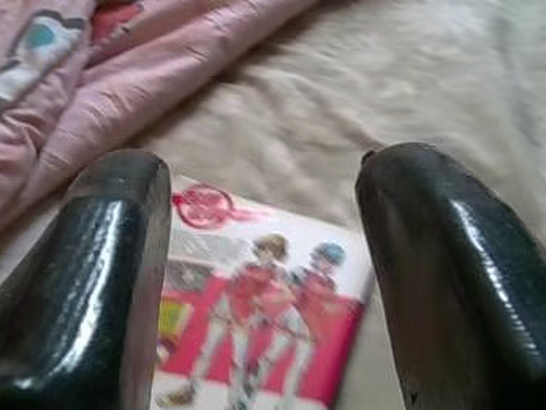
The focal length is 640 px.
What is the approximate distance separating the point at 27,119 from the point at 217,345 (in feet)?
0.696

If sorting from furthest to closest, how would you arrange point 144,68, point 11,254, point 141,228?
point 144,68
point 11,254
point 141,228

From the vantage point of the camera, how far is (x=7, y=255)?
0.405 metres

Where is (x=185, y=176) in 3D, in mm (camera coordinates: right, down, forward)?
(-62, -20, 448)

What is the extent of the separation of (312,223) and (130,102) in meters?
0.177

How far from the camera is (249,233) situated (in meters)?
0.406

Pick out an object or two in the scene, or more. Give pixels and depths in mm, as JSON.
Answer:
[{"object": "book", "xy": [242, 361], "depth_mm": 340}]

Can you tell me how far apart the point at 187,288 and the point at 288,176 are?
121 millimetres

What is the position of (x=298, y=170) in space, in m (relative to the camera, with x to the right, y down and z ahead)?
(0.018, -0.025, 0.456)

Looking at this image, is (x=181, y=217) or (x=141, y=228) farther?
(x=181, y=217)

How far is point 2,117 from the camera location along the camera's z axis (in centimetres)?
41.8

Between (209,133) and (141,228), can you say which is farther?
(209,133)

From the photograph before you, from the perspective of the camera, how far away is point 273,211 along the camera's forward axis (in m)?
0.419

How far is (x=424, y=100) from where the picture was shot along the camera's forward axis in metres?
0.506

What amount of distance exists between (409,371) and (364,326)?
284mm

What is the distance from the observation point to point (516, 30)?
22.55 inches

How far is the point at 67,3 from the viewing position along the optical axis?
1.618 ft

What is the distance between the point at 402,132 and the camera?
48.0 cm
